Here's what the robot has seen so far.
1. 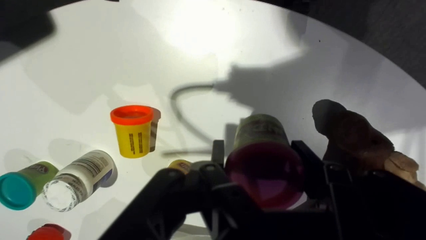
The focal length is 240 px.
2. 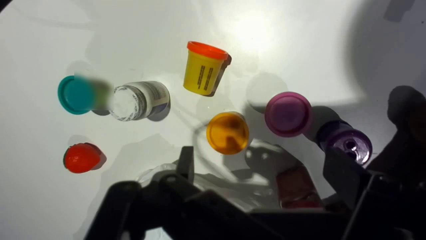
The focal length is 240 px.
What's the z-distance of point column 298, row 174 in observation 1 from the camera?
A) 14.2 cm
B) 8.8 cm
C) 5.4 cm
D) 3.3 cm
A

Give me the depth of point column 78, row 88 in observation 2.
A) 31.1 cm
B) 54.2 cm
A

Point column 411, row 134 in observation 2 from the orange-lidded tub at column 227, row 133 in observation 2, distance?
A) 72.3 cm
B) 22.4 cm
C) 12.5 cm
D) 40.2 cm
B

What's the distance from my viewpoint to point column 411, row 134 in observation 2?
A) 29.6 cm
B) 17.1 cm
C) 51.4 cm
A

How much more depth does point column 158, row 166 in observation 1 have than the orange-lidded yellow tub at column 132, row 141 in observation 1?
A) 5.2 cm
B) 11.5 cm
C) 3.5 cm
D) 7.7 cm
A

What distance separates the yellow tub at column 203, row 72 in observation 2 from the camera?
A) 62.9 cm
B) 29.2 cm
B

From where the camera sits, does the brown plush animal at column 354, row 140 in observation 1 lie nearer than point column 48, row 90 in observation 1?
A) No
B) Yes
B

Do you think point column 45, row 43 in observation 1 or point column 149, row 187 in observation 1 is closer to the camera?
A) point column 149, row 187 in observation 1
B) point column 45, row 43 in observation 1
A

